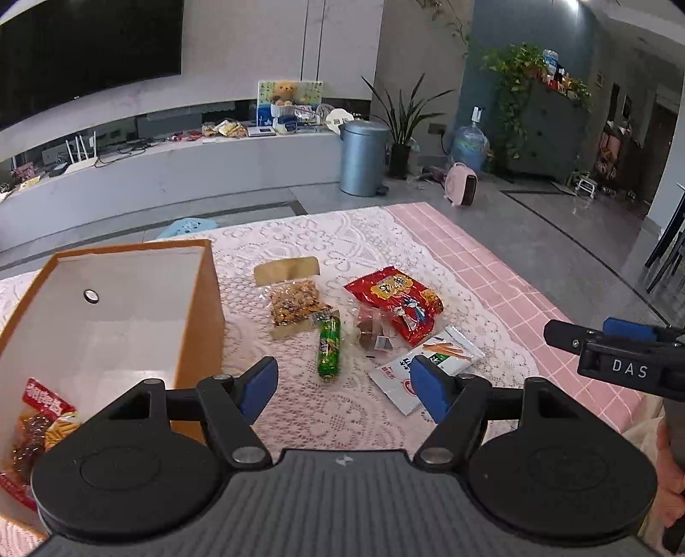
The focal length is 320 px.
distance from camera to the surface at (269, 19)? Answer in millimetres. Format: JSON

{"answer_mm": 1251}

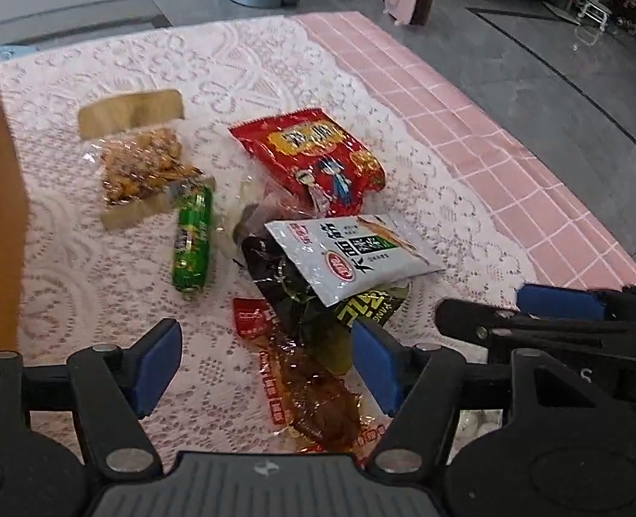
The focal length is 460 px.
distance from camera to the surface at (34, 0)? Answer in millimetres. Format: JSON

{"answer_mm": 1145}

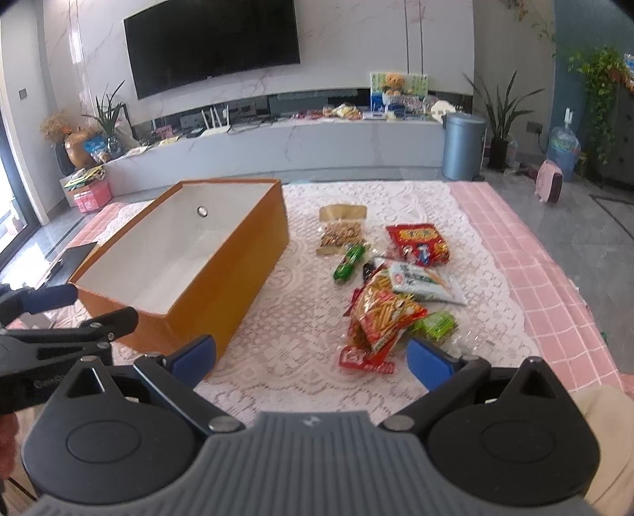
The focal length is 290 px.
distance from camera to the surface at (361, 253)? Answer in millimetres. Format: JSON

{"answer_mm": 450}

